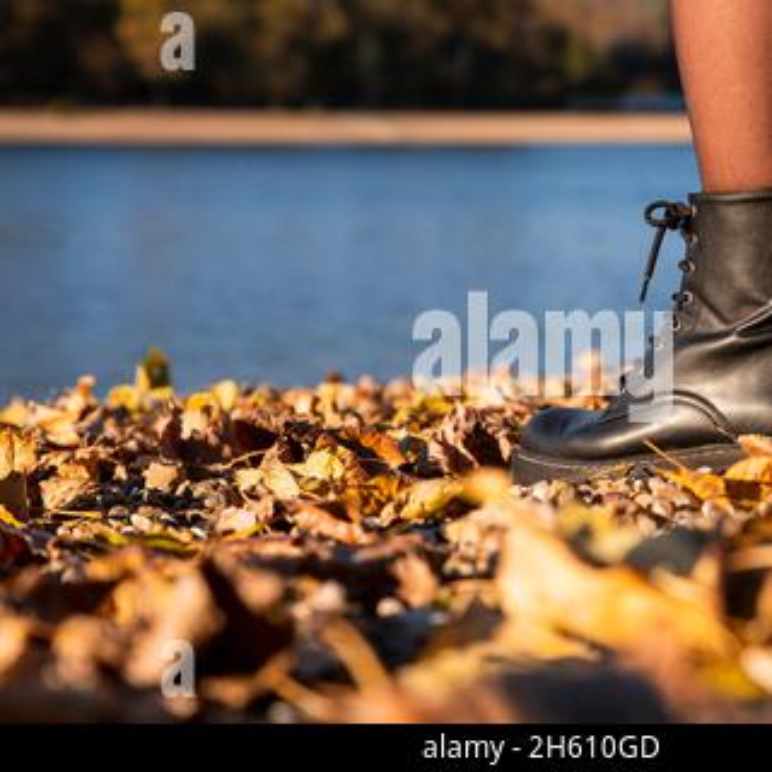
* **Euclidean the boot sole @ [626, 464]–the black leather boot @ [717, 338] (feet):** 0.3
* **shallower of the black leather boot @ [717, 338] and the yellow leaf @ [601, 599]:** yellow leaf
